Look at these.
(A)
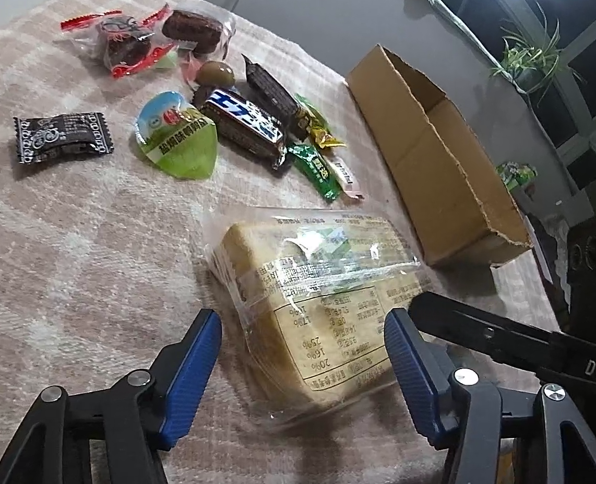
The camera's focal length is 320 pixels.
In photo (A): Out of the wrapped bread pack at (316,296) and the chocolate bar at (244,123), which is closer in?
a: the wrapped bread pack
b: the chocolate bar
a
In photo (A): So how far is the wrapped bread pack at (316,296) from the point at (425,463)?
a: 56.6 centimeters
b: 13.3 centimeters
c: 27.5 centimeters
b
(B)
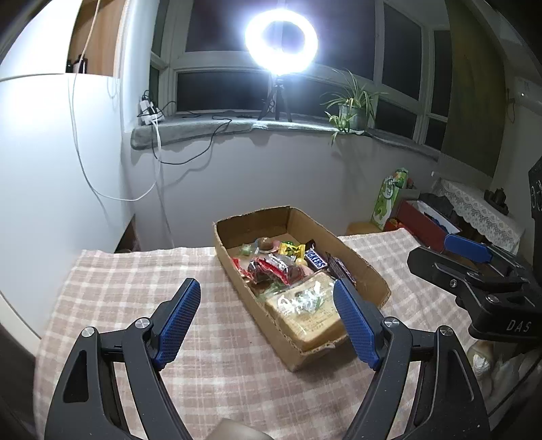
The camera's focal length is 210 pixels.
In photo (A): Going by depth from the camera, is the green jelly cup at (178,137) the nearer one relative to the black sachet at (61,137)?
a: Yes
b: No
b
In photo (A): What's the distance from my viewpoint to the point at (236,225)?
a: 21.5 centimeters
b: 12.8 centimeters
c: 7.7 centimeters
b
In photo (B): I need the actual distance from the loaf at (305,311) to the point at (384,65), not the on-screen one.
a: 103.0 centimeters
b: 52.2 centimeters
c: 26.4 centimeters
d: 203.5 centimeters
d
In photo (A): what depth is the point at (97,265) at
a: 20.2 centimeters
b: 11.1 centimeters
b
